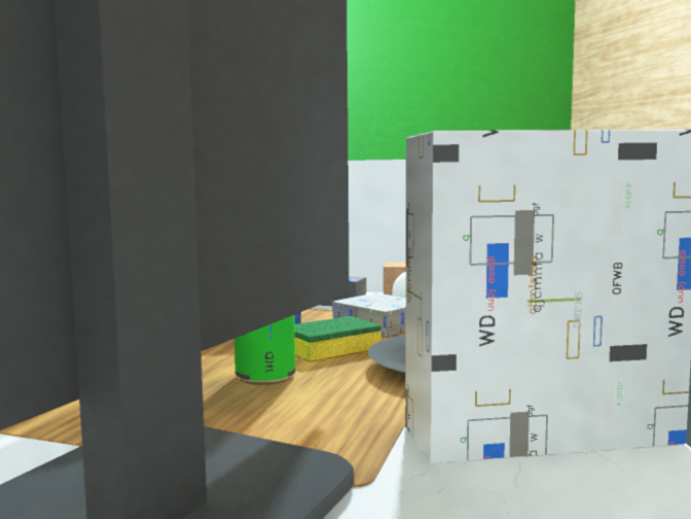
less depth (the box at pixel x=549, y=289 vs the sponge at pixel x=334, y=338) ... the box
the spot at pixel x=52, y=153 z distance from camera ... 10 inches
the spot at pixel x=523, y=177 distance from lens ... 15 inches
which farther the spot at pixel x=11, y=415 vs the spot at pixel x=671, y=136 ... the spot at pixel x=671, y=136
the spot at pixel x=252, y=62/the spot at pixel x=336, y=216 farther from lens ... the spot at pixel x=336, y=216
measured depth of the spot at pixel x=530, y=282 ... 15 inches
